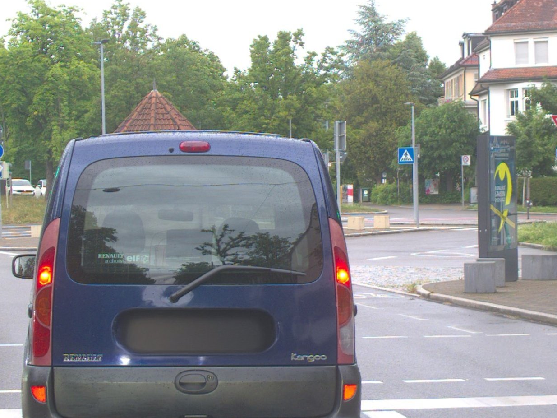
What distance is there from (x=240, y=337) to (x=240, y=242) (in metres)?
0.43

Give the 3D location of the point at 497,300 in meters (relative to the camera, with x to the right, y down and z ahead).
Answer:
(3.05, 1.26, 21.65)

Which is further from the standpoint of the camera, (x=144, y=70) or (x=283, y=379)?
(x=144, y=70)

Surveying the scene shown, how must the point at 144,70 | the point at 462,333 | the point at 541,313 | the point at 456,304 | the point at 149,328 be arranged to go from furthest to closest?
the point at 144,70
the point at 456,304
the point at 541,313
the point at 462,333
the point at 149,328

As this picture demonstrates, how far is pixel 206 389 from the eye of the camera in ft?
22.8

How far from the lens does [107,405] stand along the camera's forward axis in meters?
6.93

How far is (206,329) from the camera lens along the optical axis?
704cm

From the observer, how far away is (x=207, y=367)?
7.01 m

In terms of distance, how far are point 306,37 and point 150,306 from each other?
72.4 m

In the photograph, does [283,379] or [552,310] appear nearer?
[283,379]

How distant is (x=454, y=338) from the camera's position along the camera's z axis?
55.7ft

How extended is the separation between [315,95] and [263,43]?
3.79 m

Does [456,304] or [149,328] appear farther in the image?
[456,304]

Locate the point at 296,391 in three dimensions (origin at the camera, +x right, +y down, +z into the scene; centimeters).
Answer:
(8, 82, 703)

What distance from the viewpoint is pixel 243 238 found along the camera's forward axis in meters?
7.17

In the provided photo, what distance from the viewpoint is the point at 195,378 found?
7004 millimetres

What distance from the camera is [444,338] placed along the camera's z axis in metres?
16.9

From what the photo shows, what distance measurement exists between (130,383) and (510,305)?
1433 centimetres

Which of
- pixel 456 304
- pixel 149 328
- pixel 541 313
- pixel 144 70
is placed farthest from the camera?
pixel 144 70

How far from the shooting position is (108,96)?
79.3 meters

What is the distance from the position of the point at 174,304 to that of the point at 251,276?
382 millimetres

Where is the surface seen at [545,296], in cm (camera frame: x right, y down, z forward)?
(384, 125, 2241)

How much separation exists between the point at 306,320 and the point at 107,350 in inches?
36.2
